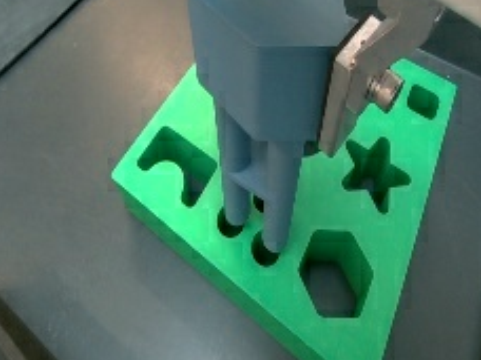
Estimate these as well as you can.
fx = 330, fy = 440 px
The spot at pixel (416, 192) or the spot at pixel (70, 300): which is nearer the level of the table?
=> spot at pixel (70, 300)
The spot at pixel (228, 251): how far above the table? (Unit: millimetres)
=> 49
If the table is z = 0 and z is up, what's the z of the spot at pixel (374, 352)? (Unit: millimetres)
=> 50
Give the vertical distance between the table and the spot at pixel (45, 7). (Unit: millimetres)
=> 16
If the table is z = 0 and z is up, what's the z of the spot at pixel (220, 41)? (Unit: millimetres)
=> 198
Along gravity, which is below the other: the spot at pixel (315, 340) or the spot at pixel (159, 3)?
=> spot at pixel (159, 3)
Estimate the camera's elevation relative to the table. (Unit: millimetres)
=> 290
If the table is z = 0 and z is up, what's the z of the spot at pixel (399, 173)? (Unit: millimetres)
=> 45
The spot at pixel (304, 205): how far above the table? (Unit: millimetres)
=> 50
